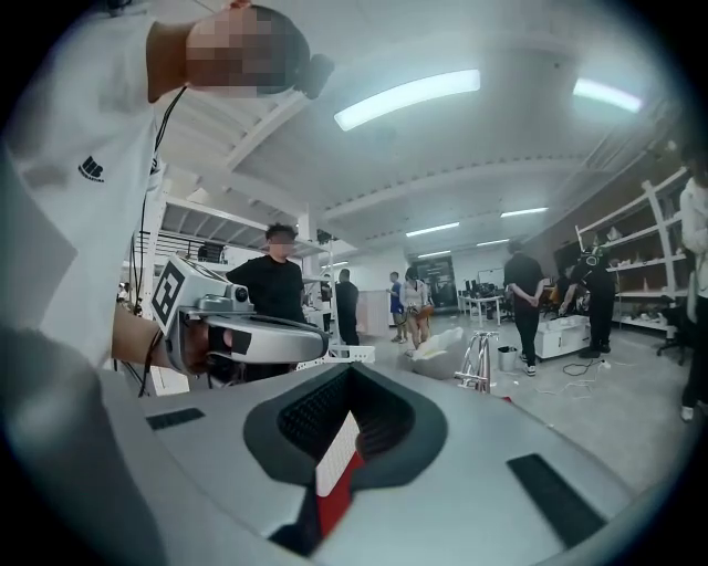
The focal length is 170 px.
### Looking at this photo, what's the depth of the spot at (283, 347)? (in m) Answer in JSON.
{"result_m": 0.120}

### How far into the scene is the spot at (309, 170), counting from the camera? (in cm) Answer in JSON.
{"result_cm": 211.2}

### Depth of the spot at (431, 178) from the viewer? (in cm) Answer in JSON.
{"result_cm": 229.8}

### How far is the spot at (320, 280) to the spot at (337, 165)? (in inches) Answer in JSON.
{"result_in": 64.5}

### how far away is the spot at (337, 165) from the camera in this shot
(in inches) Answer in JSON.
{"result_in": 81.5}

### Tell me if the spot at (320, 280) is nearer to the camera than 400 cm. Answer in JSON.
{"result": true}

